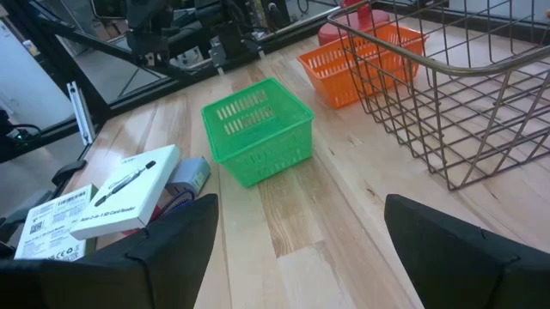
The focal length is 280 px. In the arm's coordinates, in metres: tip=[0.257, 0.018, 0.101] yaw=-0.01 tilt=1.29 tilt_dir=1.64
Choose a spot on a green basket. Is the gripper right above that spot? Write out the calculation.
Green basket: pixel (256, 120)
Going straight down, the gripper lands: below the picture
Gap right in the picture ≈ -0.074 m
Gap up in the picture ≈ 0.288 m
Picture right, in the arm's axes = (cos(yaw), sin(yaw)) = (cos(-0.01), sin(-0.01)) = (1.000, -0.010)
Picture up, in the arm's axes = (-sin(yaw), cos(yaw)) = (0.010, 1.000)
Move = gap right · picture right + gap up · picture up = -0.074 · (1.000, -0.010) + 0.288 · (0.010, 1.000) = (-0.071, 0.289) m
Goal = tip + move = (0.257, 0.018) + (-0.071, 0.289) = (0.186, 0.307) m
Distance to move = √((-0.071)² + 0.289²) = 0.298 m
Lined up (within 0.02 m)? 0.298 ≥ 0.02, so no
